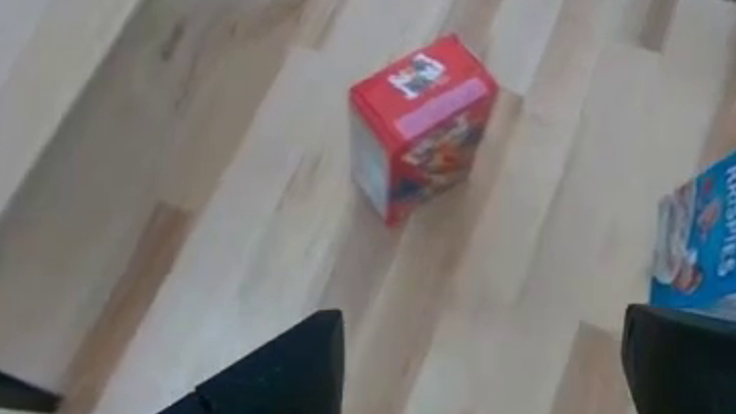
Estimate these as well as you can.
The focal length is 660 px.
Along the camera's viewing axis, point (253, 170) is 468 millimeters out.
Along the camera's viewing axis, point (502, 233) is 453 millimeters out.
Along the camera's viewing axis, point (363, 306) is 435 millimeters out.
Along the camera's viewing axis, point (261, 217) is 457 millimeters out.
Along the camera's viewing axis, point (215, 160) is 471 millimeters out.
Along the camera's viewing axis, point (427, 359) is 423 millimeters out.
